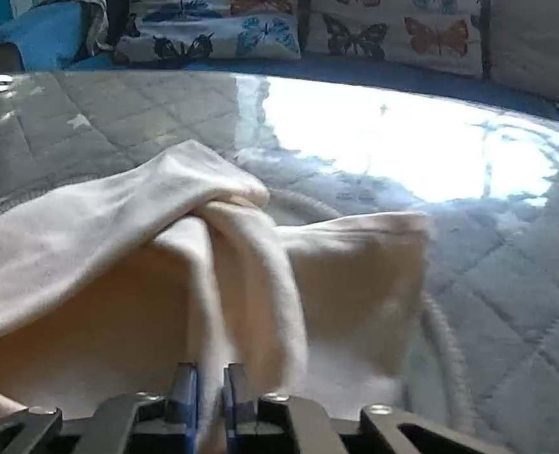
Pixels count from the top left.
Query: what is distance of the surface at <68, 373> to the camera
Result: around 148 millimetres
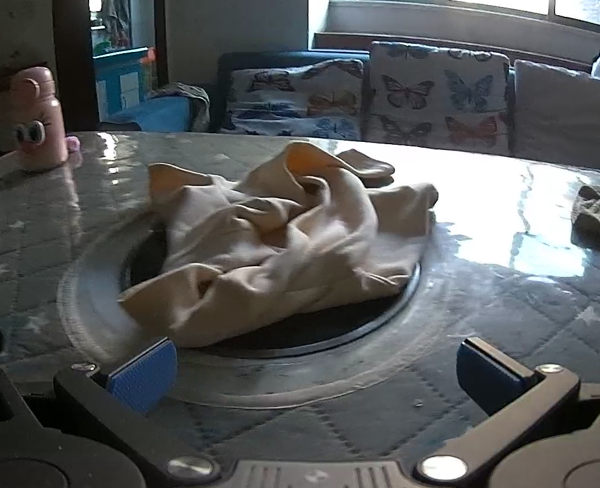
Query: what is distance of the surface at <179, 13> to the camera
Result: around 1947 millimetres
